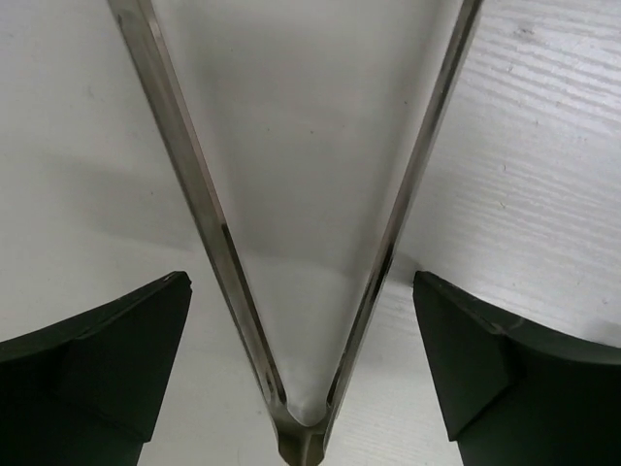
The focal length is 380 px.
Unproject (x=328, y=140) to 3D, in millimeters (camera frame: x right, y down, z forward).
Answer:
(5, -35, 136)

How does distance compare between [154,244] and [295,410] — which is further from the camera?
[295,410]

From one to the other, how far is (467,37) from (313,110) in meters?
0.05

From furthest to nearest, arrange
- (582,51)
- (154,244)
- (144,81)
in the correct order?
(154,244) > (144,81) > (582,51)

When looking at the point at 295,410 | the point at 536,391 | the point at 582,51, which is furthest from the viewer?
the point at 295,410

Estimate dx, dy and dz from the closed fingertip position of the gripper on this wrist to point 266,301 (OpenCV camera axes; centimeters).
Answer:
(-1.5, 1.1, 1.7)

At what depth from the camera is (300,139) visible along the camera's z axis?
5.44 inches

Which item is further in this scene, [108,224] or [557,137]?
[108,224]

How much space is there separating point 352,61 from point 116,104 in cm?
9.2

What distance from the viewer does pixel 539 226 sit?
0.439 feet

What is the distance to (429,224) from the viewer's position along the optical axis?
0.14m

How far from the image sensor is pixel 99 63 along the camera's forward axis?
14.1cm

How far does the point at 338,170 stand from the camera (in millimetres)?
140

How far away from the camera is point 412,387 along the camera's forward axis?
0.557 ft

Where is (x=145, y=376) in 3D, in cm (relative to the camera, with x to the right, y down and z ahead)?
(-5.0, 4.1, 11.3)

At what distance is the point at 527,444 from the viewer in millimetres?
74

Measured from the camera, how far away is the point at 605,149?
121 millimetres

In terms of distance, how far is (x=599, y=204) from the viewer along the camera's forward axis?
0.418 ft

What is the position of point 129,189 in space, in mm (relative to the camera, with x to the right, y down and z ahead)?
(-77, -20, 159)

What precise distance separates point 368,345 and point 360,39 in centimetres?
12.0

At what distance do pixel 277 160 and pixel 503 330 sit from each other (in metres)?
0.10

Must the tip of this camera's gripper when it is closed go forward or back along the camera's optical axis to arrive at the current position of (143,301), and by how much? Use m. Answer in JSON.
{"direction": "back", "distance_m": 0.037}

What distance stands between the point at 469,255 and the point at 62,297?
19.2cm

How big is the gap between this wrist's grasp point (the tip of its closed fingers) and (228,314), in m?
0.04

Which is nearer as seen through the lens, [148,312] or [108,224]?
[148,312]

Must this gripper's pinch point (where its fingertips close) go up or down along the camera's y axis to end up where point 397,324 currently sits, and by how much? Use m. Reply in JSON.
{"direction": "down", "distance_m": 0.020}

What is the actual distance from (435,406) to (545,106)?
0.428 feet
